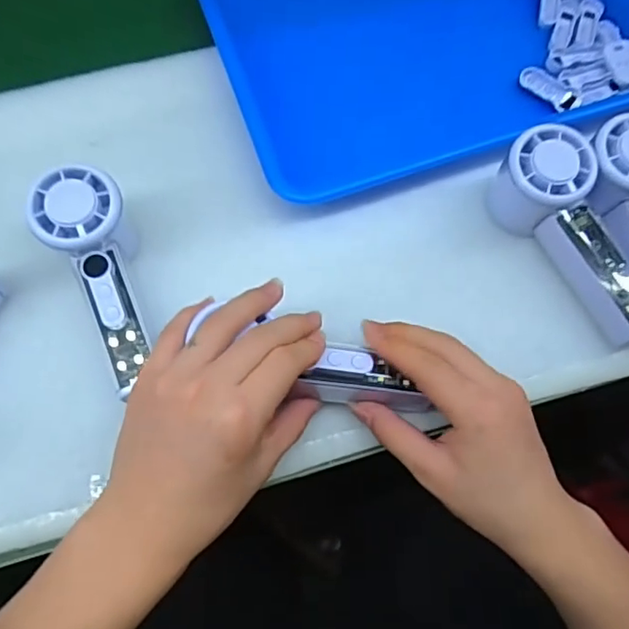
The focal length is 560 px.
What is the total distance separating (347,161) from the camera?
1.449 feet

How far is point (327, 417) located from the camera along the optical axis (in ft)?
1.22

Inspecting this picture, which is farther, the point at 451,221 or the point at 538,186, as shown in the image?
the point at 451,221

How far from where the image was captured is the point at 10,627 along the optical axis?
10.17 inches

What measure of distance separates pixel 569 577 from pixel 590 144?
0.28 m

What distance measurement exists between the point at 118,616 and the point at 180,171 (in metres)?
0.32

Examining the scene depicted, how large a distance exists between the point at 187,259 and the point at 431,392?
20.1 cm

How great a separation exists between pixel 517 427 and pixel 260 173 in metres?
0.24

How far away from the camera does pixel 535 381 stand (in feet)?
1.25

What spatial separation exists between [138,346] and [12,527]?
136 mm

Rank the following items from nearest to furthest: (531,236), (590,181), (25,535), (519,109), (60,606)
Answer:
(60,606) → (25,535) → (590,181) → (531,236) → (519,109)

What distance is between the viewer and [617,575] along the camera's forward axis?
1.028 feet

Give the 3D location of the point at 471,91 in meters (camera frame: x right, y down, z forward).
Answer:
(0.130, -0.184, 0.479)

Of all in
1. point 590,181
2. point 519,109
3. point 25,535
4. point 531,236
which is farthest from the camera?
point 519,109

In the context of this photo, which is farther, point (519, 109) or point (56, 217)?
point (519, 109)

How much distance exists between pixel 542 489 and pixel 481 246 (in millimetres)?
182

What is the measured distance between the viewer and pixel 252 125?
42.7 cm

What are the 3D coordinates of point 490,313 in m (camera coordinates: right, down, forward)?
(0.126, 0.000, 0.400)

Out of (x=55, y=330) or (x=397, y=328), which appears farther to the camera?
(x=55, y=330)

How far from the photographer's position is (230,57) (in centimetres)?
44.4

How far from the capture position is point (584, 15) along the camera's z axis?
487mm

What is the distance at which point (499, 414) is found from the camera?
310 millimetres

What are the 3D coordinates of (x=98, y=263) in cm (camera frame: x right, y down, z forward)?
(-13.5, -3.1, 35.5)
